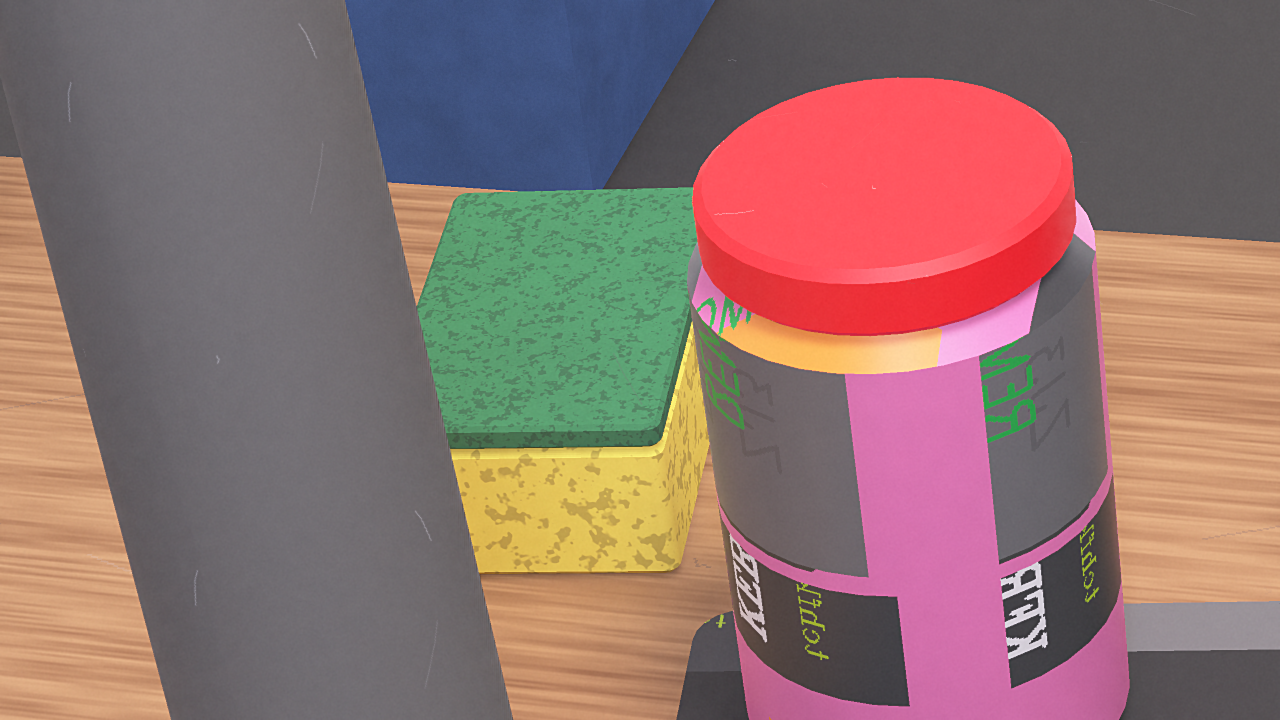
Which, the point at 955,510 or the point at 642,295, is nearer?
the point at 955,510

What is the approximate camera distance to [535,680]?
0.93 meters

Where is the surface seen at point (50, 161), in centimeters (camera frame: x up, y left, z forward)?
(2.5, 7.5, 55.5)

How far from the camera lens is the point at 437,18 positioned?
101.95 inches

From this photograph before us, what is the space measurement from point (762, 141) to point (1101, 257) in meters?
0.21

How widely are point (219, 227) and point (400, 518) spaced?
48mm

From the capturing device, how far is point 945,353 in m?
0.81

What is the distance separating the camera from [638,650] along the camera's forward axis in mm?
936

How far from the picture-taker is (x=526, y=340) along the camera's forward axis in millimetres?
967

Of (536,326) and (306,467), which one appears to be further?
(536,326)

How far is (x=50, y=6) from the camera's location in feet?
1.78

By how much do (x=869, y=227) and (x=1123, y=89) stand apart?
6.158 feet

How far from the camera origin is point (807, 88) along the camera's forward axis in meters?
2.72

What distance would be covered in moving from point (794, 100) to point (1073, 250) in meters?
0.07

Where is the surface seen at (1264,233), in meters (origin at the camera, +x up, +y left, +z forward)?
(0.073, -0.361, 2.517)

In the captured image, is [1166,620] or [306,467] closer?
[306,467]

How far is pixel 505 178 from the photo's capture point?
2.64m
